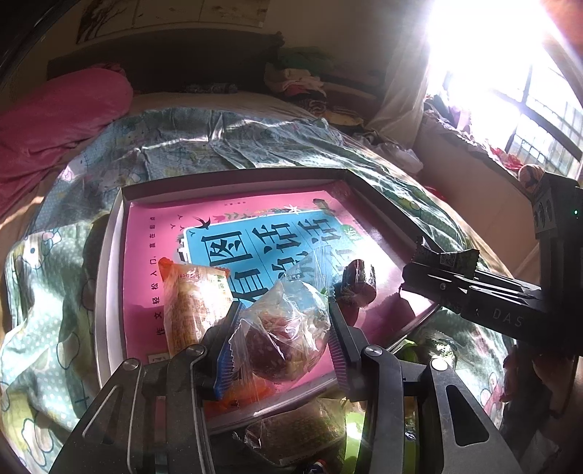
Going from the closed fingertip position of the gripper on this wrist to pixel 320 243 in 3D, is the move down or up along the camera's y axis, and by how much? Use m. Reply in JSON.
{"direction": "up", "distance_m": 0.041}

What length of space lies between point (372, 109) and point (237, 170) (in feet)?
5.893

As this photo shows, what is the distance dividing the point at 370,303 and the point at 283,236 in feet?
0.333

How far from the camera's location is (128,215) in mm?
183

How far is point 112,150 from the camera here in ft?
1.044

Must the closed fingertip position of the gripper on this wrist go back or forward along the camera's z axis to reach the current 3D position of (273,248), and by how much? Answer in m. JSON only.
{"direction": "forward", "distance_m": 0.070}

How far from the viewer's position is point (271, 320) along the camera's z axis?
0.097 meters

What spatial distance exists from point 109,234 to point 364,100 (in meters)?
1.923

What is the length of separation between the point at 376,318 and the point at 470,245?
31.0 cm

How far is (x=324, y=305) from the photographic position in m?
0.110

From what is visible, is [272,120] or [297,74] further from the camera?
[297,74]

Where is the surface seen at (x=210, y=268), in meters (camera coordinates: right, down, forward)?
(-0.052, 0.012, 0.146)

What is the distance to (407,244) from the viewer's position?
243 millimetres

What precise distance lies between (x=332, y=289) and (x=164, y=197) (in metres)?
0.194

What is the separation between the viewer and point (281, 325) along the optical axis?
0.313 ft

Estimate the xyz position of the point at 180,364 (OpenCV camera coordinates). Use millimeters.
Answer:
(-38, 41, 66)

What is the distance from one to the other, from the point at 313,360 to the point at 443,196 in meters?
1.717

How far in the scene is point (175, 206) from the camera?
217 mm

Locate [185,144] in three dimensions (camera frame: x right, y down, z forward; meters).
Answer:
(-0.187, -0.195, 0.353)

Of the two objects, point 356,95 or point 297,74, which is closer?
point 297,74

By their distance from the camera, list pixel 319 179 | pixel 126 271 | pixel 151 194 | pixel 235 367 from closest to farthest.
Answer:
pixel 235 367
pixel 126 271
pixel 151 194
pixel 319 179

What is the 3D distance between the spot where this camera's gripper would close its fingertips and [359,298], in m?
0.062

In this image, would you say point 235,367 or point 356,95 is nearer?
point 235,367

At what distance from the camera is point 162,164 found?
0.288m

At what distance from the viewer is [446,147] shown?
4.085 ft

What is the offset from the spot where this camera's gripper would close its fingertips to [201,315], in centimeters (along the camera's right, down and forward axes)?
(-4.7, 0.2, -1.6)

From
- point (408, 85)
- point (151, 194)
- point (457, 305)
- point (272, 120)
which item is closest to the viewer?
point (457, 305)
